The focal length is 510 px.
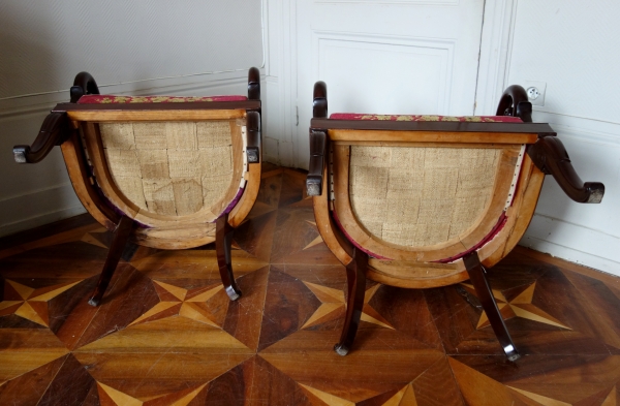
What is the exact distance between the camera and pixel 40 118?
2287mm

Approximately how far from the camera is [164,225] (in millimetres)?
1881

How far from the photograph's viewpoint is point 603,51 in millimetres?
1839

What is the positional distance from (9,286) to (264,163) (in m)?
1.58

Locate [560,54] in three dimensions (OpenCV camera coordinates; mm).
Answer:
(940, -558, 1930)

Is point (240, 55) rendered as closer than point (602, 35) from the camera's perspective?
No

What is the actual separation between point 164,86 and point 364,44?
3.34 feet

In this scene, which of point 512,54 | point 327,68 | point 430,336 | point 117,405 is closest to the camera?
point 117,405

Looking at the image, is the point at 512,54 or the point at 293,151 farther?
the point at 293,151

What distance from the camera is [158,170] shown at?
1757 millimetres

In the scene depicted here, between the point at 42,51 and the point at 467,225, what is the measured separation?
188cm

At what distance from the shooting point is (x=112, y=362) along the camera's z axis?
1.56 meters

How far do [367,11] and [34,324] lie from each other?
189 cm

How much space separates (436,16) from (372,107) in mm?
532

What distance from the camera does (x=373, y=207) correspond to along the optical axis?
5.01 ft

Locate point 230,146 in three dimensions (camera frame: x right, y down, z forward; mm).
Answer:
(-270, -194, 1758)

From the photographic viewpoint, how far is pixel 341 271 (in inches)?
80.0

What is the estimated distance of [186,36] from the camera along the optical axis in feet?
8.60

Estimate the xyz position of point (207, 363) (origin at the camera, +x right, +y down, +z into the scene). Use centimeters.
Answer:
(-31, 49, 156)

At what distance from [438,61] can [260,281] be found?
1225 millimetres

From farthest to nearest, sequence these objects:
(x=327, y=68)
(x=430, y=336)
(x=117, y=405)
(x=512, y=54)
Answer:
1. (x=327, y=68)
2. (x=512, y=54)
3. (x=430, y=336)
4. (x=117, y=405)

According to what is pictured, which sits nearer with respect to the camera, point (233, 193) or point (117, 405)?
point (117, 405)

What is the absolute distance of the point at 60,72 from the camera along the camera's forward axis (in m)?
2.27
